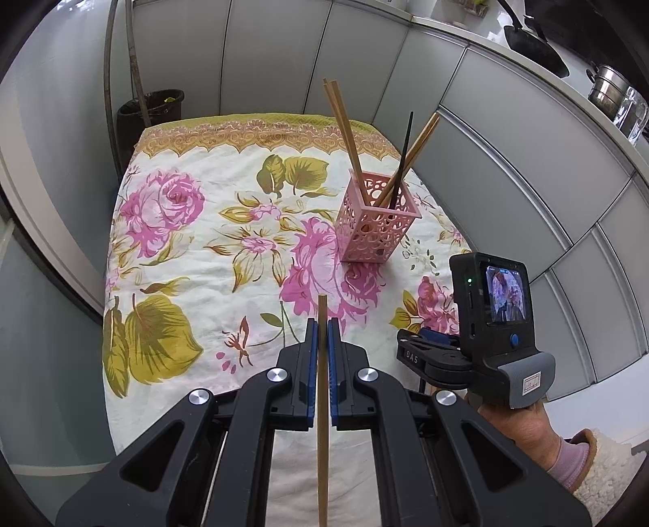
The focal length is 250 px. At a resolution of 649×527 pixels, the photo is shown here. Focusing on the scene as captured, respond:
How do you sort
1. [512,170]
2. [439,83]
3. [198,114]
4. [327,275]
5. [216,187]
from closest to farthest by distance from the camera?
[327,275], [216,187], [512,170], [439,83], [198,114]

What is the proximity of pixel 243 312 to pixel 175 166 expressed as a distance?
0.300m

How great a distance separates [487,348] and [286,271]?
0.778 ft

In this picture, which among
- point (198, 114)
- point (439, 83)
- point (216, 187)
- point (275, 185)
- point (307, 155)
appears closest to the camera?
point (216, 187)

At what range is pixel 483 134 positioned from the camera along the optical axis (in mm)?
654

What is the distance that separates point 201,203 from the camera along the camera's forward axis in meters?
0.332

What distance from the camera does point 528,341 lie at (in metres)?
0.145

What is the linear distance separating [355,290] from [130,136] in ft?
2.866

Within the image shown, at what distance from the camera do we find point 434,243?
403mm

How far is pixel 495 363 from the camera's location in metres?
0.124

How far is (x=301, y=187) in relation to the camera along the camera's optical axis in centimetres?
40.2

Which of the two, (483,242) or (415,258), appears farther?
(483,242)

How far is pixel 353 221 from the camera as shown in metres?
0.290

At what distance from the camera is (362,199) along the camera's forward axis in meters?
0.263

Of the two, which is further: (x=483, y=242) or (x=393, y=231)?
(x=483, y=242)

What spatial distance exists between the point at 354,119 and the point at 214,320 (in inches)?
50.55

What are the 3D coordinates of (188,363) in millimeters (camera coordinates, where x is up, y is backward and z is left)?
(-99, -212, 137)

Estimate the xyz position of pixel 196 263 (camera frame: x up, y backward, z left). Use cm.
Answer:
(0.2, -28.0, 15.7)

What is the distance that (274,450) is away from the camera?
0.185 metres

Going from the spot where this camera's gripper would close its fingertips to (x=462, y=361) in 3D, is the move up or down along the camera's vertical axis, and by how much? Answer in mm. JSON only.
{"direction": "down", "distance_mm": 33}

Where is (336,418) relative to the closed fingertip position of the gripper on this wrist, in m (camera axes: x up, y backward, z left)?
(-0.012, 0.065, -0.004)

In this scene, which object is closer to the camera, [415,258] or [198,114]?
[415,258]

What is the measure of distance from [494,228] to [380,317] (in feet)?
2.264

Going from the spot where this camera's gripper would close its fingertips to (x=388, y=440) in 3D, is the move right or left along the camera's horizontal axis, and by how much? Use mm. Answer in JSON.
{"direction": "right", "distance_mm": 16}

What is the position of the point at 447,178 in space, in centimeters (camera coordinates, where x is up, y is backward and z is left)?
(34.3, -86.6, -48.7)

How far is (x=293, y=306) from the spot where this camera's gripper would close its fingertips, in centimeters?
15.6

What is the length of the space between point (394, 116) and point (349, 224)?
3.495 feet
